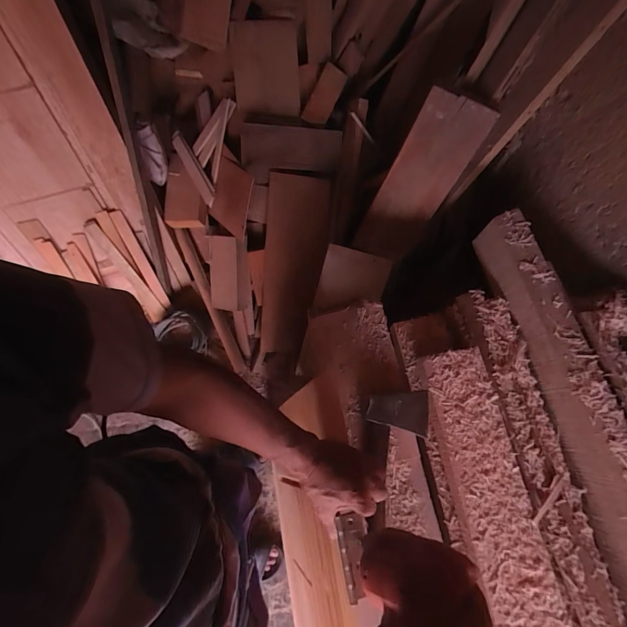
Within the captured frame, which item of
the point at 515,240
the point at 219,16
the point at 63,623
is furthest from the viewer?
the point at 219,16

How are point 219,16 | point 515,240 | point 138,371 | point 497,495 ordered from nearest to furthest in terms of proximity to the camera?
point 138,371, point 497,495, point 515,240, point 219,16

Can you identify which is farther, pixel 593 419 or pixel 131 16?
pixel 131 16

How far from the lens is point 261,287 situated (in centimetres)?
124.7

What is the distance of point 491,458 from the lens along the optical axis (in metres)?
0.65

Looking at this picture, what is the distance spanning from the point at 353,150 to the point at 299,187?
19.4cm

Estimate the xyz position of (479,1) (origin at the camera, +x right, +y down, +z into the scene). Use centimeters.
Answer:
(38.8, -73.1, 85.0)

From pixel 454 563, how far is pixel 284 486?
87.3 centimetres

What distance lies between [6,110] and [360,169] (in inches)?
35.87

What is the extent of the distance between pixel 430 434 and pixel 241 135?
948 millimetres

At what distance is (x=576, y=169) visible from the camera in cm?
85.6

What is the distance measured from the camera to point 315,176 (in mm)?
1113

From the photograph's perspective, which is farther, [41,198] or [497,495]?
[41,198]

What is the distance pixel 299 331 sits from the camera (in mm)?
1279

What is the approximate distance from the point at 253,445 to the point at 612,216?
2.893 feet

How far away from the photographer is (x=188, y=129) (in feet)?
4.12

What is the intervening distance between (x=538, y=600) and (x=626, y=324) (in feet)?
1.84

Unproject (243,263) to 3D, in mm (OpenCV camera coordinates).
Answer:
(-233, -169, 1214)

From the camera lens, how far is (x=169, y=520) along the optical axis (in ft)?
1.05

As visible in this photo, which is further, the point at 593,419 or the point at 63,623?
the point at 593,419

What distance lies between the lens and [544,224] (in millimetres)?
1001

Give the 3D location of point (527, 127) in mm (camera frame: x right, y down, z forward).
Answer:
(557, -485, 954)

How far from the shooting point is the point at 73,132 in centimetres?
95.1
